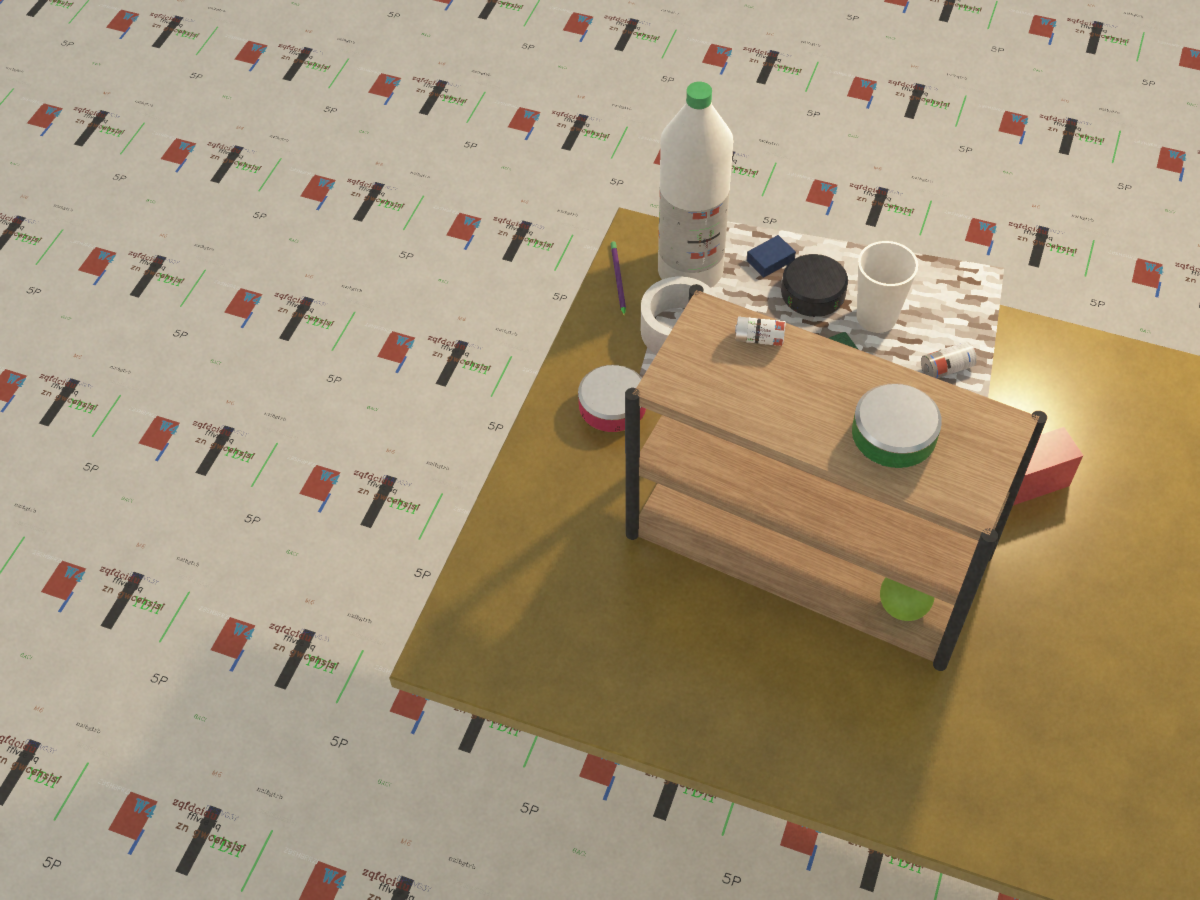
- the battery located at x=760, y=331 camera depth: 1.5m
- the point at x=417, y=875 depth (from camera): 2.5m
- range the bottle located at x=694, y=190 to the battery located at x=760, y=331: 0.3m
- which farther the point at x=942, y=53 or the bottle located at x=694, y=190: the point at x=942, y=53
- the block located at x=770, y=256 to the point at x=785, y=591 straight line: 0.5m
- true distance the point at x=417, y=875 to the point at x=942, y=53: 2.3m
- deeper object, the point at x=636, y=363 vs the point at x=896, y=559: the point at x=636, y=363
